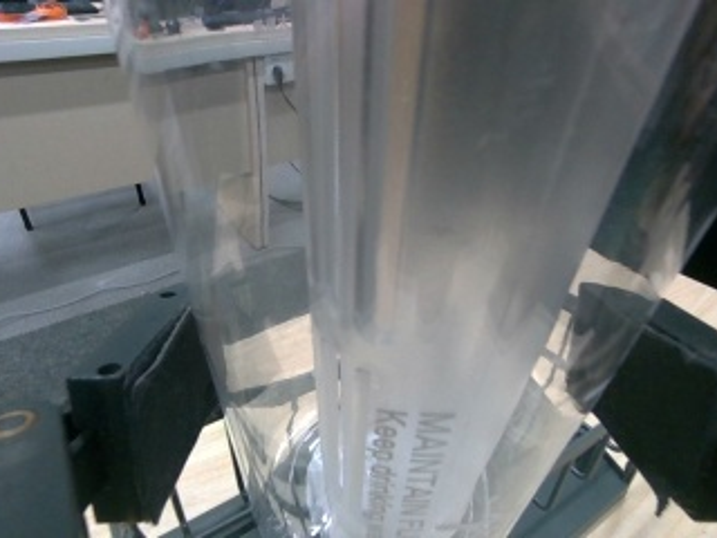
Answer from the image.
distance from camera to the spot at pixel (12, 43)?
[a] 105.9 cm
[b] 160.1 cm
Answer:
[a] 105.9 cm
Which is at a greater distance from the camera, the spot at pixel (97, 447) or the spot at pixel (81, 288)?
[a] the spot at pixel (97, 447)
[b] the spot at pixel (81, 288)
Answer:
[b] the spot at pixel (81, 288)
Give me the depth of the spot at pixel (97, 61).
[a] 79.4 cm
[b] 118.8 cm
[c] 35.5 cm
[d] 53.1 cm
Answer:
[b] 118.8 cm
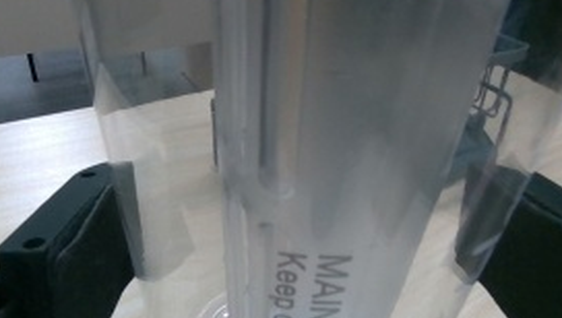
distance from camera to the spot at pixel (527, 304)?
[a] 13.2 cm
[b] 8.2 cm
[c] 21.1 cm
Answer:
[b] 8.2 cm
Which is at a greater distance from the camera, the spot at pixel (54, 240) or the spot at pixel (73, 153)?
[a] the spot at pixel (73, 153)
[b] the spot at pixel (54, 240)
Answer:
[a] the spot at pixel (73, 153)
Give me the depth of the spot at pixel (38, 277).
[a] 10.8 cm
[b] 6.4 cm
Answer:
[b] 6.4 cm
